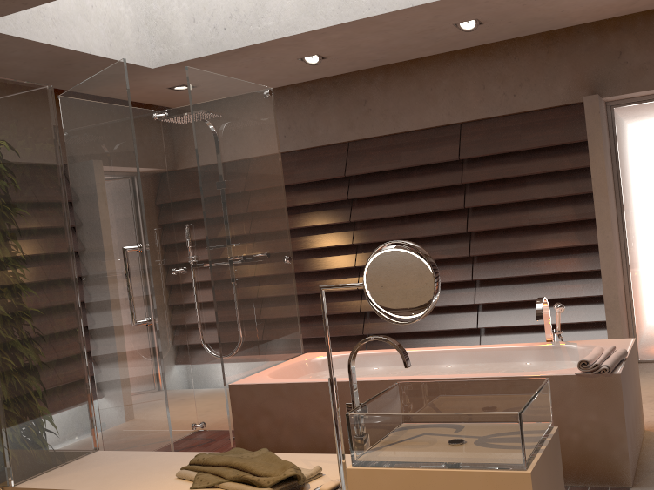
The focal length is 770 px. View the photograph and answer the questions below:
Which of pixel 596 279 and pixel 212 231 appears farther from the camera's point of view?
pixel 596 279

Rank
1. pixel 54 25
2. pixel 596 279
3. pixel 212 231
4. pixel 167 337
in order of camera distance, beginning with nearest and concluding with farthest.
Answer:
pixel 212 231 → pixel 54 25 → pixel 167 337 → pixel 596 279

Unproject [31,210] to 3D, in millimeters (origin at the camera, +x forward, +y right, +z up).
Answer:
(2414, -905, 106)

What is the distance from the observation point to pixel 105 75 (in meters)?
3.99

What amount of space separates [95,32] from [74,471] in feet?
10.8

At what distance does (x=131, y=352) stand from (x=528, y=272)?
121 inches

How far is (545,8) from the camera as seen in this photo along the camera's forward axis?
4.85 m

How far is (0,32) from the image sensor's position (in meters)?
4.21

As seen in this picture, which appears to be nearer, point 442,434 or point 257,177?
point 442,434

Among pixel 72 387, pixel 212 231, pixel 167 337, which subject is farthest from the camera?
pixel 167 337

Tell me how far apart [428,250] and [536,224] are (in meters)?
0.88

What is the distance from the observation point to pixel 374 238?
6.33 m

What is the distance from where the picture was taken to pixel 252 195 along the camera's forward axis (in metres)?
4.57

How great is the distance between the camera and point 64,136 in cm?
449

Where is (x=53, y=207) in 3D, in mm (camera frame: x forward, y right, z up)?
(2494, -867, 118)

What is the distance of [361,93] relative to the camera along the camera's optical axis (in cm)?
638

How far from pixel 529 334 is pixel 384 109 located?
2143 mm

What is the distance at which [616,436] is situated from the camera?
10.7 ft

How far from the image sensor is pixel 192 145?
17.1 feet

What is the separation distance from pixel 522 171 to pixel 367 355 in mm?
2055

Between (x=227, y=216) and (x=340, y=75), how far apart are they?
256 centimetres

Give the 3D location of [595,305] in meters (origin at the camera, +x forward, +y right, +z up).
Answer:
(5.64, 1.99, -0.44)

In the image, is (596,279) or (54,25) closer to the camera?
(54,25)
